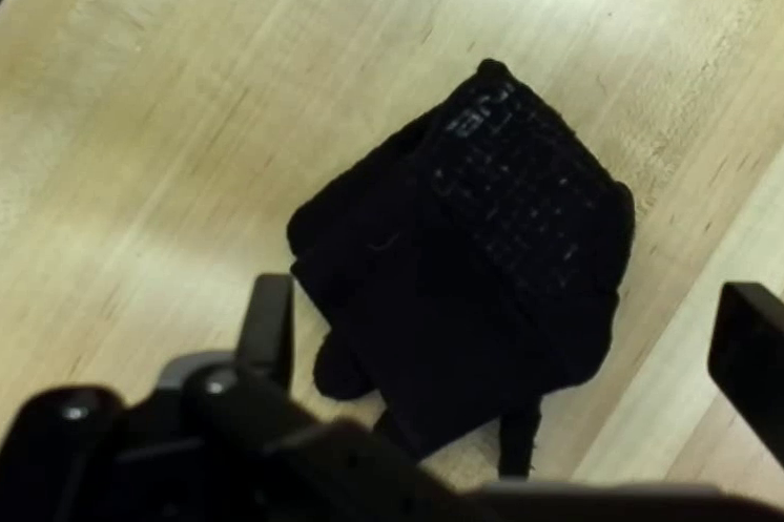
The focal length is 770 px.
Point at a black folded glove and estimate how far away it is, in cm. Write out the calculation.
Pixel: (471, 294)
Opposite edges: (360, 399), (587, 150)
Size in the image = √((587 − 360)² + (399 − 150)²) = 337 px
Physical size ≈ 11.2 cm
Distance = focal length × physical size / size in the image = 770 × 11.2 / 337 = 25.6 cm
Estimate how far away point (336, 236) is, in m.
0.253
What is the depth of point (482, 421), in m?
0.243
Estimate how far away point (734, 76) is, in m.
0.269
